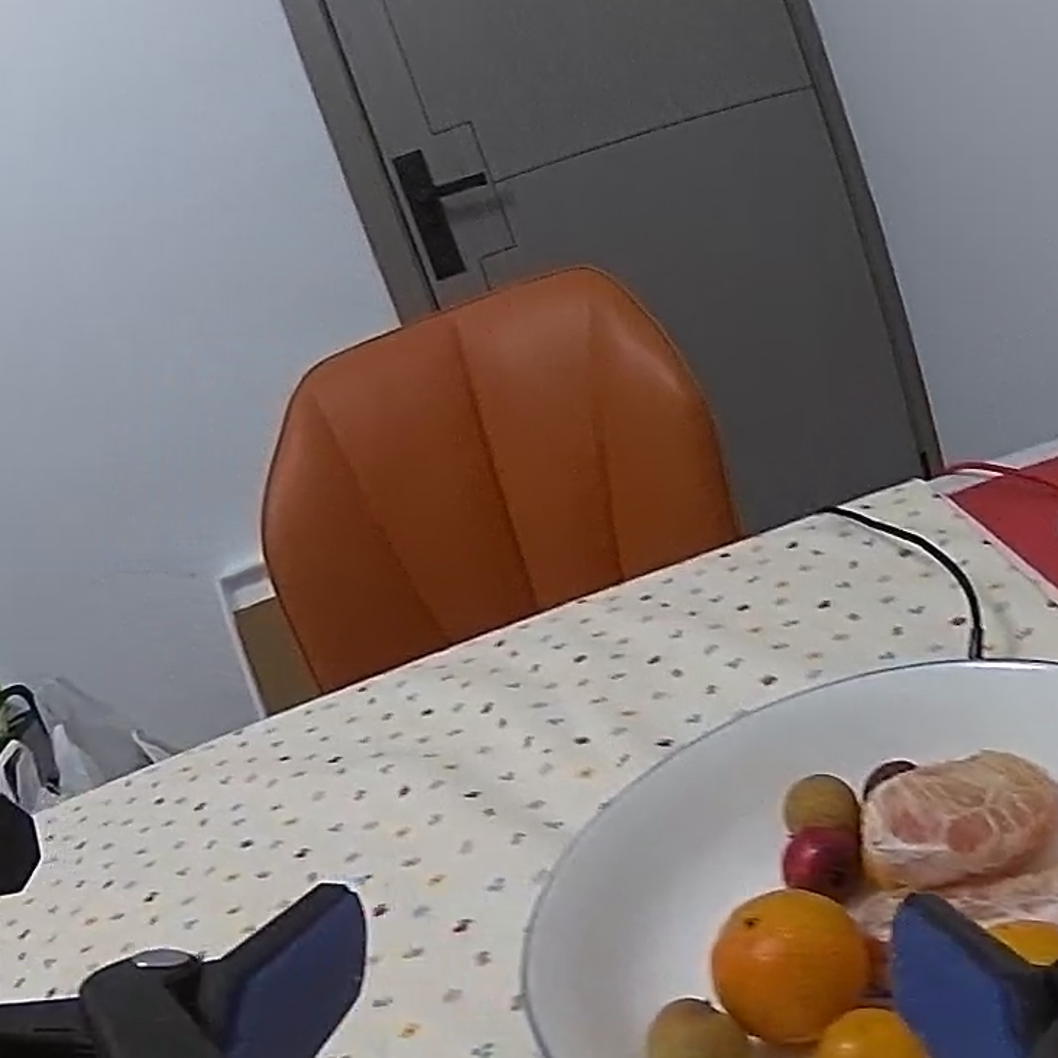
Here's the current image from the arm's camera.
I'm curious how wide the big orange located at <789, 955> is.
[a] 1.9 cm [b] 4.0 cm [c] 0.4 cm [d] 0.9 cm
[b]
Compute the depth of the white bowl in camera coordinates.
[a] 14.1 cm [b] 33.5 cm [c] 21.7 cm [d] 51.7 cm
[b]
Length of the straight line joining the brownish round fruit located at <701, 1054> and the smaller orange fruit located at <869, 1054>?
[a] 9.1 cm [b] 13.3 cm [c] 4.2 cm [d] 6.2 cm
[c]
Estimate how far from the lens the brownish round fruit located at <701, 1054> is.
[a] 16.2 cm [b] 25.9 cm
[b]
Tell me the distance from the viewpoint to the smaller orange fruit located at <869, 1054>.
[a] 24.7 cm [b] 12.7 cm
[a]
